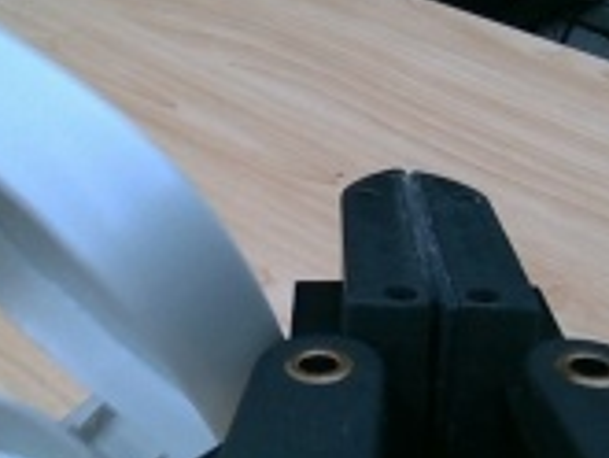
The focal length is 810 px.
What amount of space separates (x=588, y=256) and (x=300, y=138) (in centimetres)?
14.1

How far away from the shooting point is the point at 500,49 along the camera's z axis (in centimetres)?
44.0

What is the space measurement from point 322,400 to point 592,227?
11.30 inches

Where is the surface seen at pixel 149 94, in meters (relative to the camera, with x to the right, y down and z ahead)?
(-0.078, -0.068, 0.408)

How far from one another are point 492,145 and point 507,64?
77mm

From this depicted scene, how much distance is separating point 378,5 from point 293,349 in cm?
43.0

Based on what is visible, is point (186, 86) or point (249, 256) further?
point (186, 86)

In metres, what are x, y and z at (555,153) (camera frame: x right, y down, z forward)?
(0.117, -0.035, 0.367)

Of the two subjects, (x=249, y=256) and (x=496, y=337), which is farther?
(x=249, y=256)

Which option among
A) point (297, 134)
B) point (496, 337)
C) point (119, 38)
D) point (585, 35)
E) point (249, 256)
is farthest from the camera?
point (585, 35)

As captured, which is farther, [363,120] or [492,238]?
[363,120]

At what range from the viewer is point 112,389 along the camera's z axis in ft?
0.441

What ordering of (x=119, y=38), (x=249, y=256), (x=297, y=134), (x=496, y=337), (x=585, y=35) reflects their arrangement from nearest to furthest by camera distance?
(x=496, y=337)
(x=249, y=256)
(x=297, y=134)
(x=119, y=38)
(x=585, y=35)

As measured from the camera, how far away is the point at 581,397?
0.067 m

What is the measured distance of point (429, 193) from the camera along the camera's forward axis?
10.7 cm

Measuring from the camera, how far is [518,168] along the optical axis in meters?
0.360

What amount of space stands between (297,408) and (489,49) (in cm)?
40.3

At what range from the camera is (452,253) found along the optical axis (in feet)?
0.287

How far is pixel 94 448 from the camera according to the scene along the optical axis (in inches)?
5.14

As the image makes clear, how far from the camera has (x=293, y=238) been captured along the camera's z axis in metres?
0.327

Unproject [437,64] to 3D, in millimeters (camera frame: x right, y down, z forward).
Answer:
(72, -88, 426)

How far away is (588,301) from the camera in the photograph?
29.8cm
